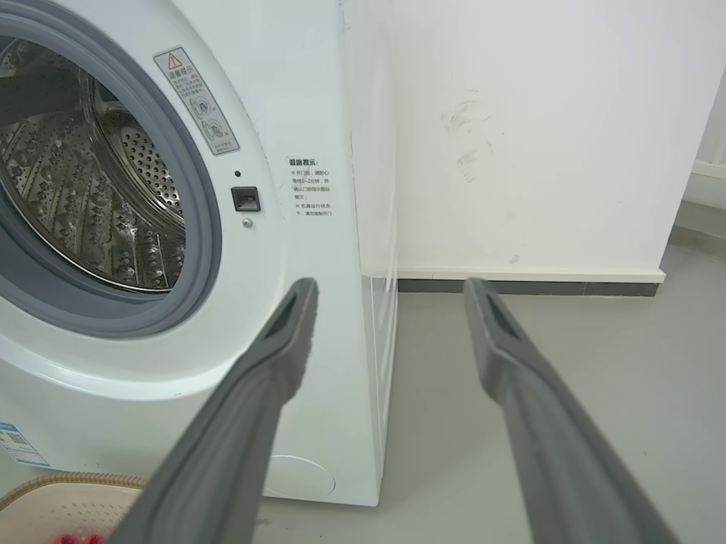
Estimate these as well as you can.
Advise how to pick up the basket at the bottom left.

Grip its rim and keep it level

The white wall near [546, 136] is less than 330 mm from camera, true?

No.

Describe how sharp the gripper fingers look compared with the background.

Blurrier than the background

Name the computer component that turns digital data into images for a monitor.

The graphics processor (GPU)

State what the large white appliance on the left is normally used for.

It is normally used for washing clothes and other laundry.

